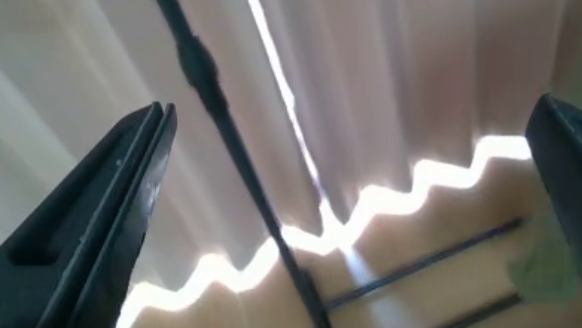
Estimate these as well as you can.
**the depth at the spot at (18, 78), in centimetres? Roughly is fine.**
66 centimetres.

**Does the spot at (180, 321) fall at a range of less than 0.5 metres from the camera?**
Nope.

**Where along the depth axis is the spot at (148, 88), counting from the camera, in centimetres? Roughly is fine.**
73 centimetres.

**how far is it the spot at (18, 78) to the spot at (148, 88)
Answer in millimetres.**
168 millimetres.

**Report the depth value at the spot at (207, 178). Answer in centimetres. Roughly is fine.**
89 centimetres.

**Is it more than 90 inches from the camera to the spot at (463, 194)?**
Nope.

